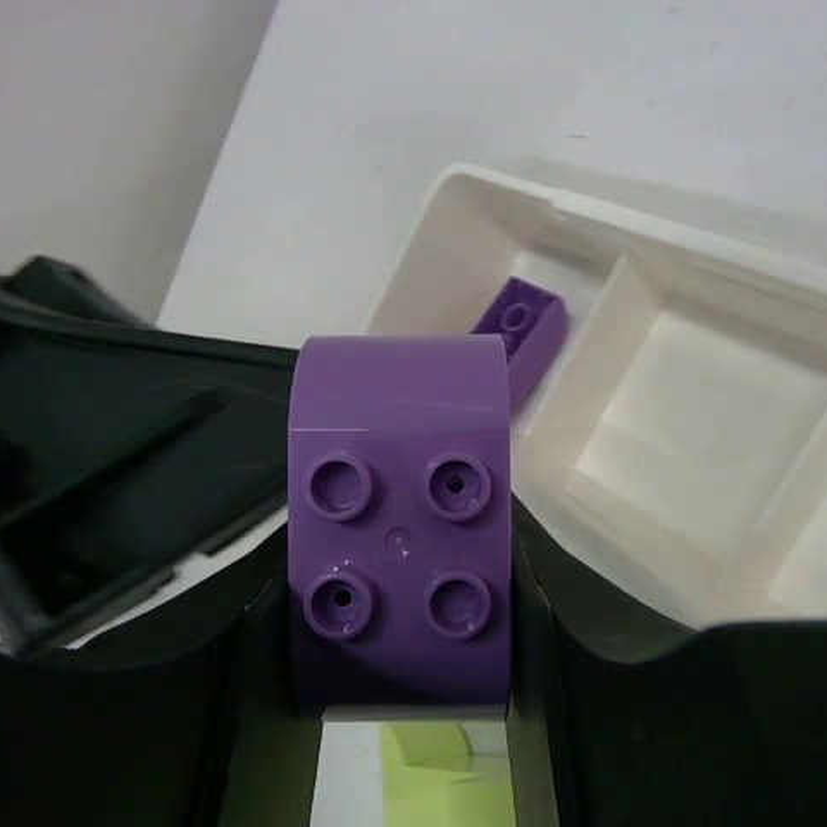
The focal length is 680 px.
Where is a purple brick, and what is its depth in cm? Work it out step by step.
Location: (397, 421)
Edge pixels: (399, 338), (399, 714)
Apparent size = 714 - 338 = 376 px
Actual size ~ 5.5 cm
Distance from the camera = focal length * actual size / apparent size = 680 * 5.5 / 376 = 9.9 cm
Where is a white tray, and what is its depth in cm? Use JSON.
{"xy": [753, 431], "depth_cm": 23.1}
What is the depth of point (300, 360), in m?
0.101
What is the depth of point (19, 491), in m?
0.135
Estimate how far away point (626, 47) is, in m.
0.312
